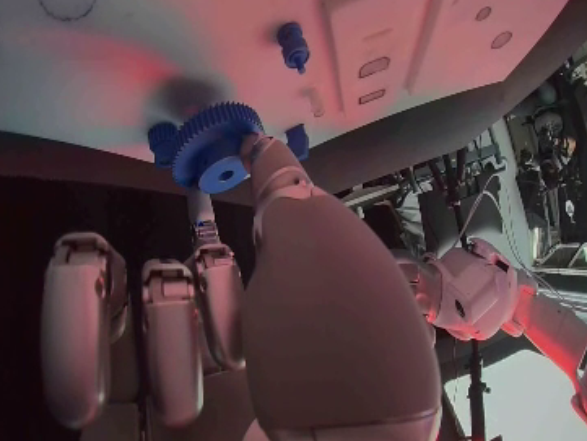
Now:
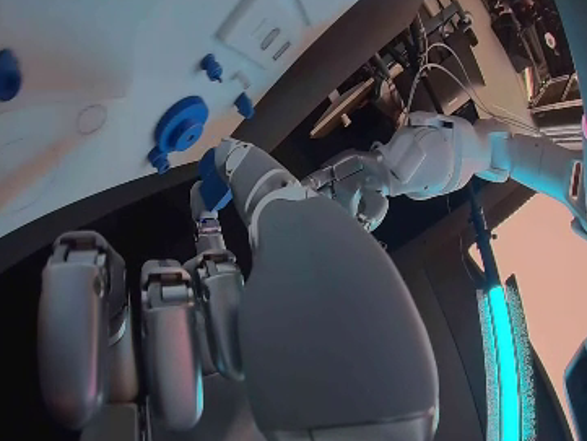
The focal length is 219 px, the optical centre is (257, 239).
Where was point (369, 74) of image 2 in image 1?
[396, 181]
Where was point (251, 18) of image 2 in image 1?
[376, 11]
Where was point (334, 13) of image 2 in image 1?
[433, 91]
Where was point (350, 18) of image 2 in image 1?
[434, 109]
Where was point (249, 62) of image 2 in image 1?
[334, 83]
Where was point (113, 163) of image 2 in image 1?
[92, 108]
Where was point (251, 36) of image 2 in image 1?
[360, 41]
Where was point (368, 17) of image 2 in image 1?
[445, 118]
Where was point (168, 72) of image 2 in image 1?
out of view
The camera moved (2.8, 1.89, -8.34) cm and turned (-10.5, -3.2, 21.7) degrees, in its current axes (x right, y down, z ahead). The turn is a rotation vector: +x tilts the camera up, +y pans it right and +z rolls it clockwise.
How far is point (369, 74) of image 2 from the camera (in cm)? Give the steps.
Same point in image 1: (396, 181)
Lens distortion: too large to triangulate
Estimated depth ≈ 123.6 cm
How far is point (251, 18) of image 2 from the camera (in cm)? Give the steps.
Same point in image 1: (376, 11)
Lens distortion: too large to triangulate
Estimated depth ≈ 13.9 cm
